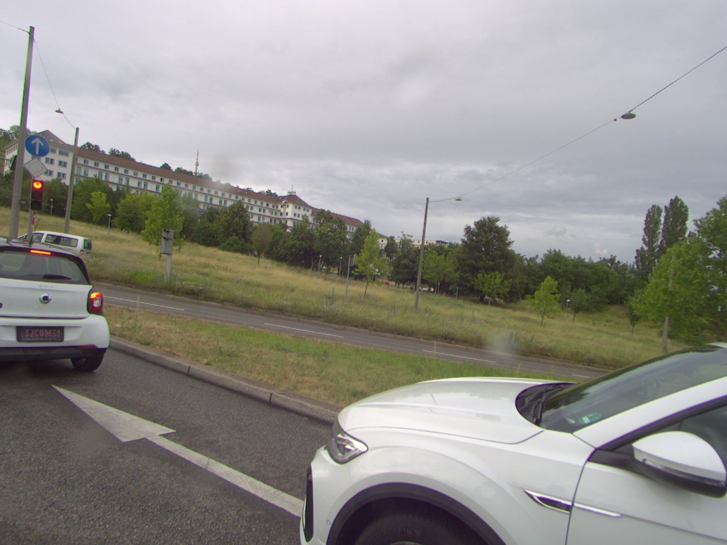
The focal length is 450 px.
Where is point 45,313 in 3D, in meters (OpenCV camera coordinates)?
(-3.54, 0.44, 4.91)

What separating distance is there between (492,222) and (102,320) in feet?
249

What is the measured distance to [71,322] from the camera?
5147mm

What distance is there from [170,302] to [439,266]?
53433 mm

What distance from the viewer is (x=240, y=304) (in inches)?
809

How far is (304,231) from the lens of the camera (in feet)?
260

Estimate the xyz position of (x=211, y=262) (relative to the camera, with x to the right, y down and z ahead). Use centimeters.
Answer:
(-1761, -110, 5188)

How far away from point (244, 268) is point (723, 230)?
45426 millimetres

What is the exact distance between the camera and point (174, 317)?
1286cm

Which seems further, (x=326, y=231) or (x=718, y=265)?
(x=326, y=231)

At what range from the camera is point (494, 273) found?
71016 mm

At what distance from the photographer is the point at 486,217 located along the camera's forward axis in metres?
78.6

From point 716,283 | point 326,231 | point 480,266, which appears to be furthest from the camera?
point 326,231

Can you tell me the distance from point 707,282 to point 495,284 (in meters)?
42.9

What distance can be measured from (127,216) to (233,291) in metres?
61.7

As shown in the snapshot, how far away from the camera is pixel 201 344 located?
329 inches

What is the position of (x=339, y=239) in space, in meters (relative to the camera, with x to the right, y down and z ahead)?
(-4.23, -5.68, 79.69)

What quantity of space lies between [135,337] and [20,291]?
326 centimetres

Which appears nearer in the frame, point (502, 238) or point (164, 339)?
point (164, 339)

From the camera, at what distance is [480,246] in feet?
251

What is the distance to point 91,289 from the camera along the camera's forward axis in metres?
5.42

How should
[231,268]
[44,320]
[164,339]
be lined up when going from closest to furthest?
1. [44,320]
2. [164,339]
3. [231,268]

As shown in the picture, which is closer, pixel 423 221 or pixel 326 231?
pixel 423 221
